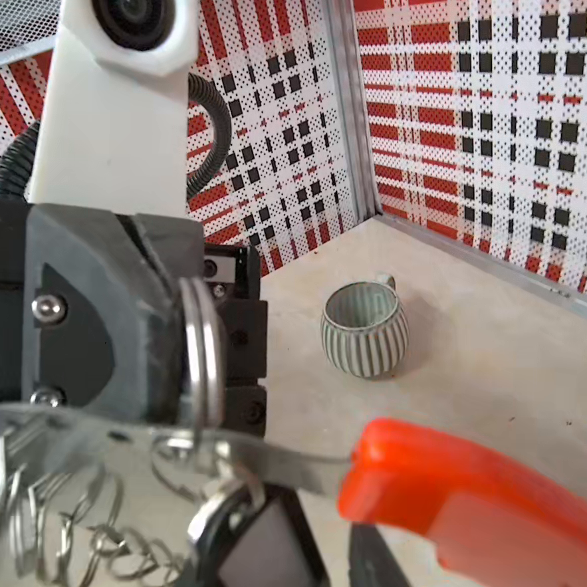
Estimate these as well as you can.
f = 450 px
How wide is the white mug, for grasping purposes?
(A) 0.4 in
(B) 0.8 in
(C) 3.7 in
(D) 1.7 in
=> C
